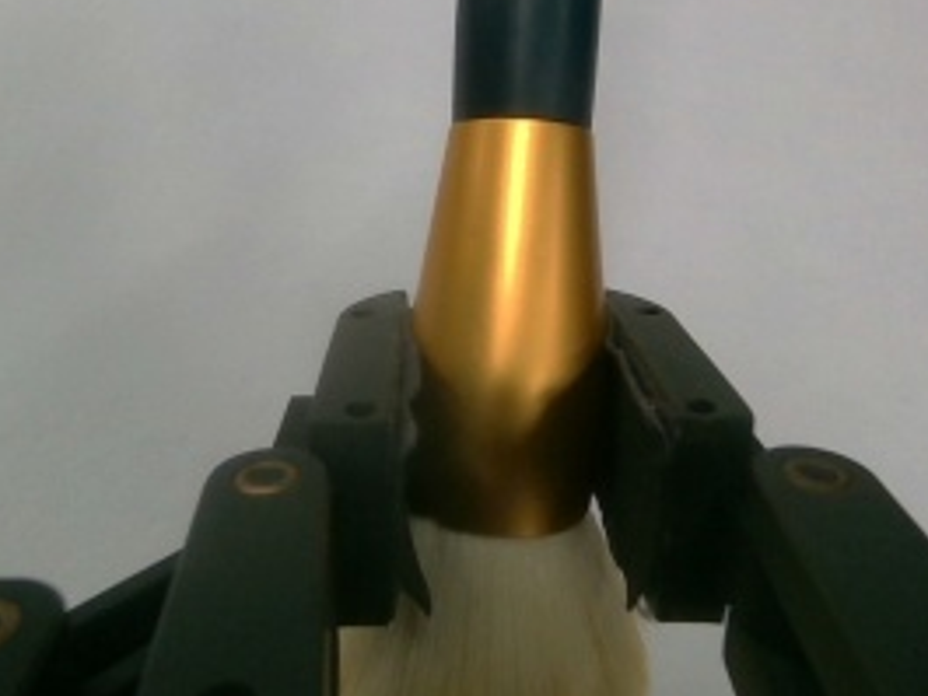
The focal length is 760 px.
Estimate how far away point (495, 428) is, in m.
0.075
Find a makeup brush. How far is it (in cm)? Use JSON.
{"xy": [523, 652], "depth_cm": 7.4}
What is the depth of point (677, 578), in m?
0.070
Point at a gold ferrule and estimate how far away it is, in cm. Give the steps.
Location: (506, 313)
Edge pixels: (505, 533), (513, 121)
Span in the image = sqrt((513 - 505)^2 + (533 - 121)^2) = 412 px
Physical span: about 4.1 cm
Depth = focal length * physical span / span in the image = 760 * 4.1 / 412 = 7.6 cm
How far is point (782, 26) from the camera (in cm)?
22.3
